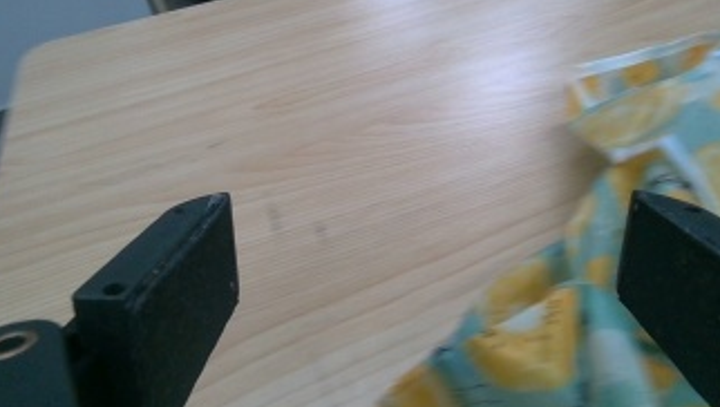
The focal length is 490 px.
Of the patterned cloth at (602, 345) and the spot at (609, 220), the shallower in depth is the patterned cloth at (602, 345).
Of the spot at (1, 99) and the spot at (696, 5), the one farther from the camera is the spot at (1, 99).
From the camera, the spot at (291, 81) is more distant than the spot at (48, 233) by 7.7cm.
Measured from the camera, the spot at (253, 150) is 29.4cm away.
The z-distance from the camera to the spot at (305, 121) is 30.8cm.
